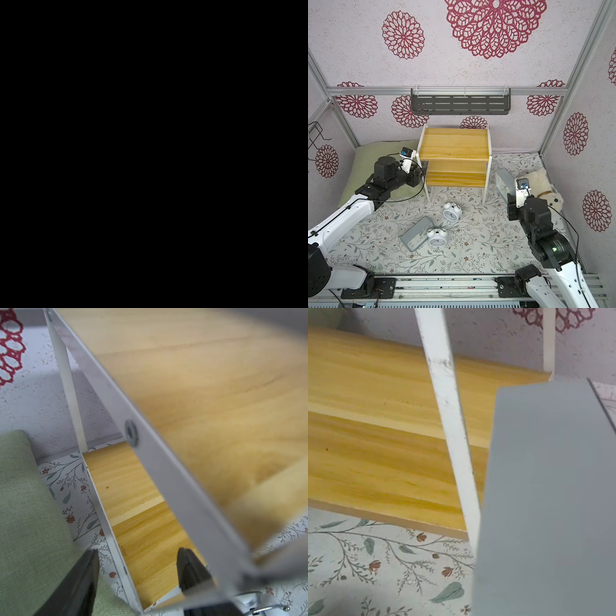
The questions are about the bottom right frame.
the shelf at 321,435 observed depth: 36.6 cm
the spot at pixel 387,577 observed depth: 45.5 cm
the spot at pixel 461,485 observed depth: 23.4 cm
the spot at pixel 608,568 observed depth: 7.0 cm
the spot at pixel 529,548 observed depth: 7.8 cm
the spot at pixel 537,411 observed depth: 13.1 cm
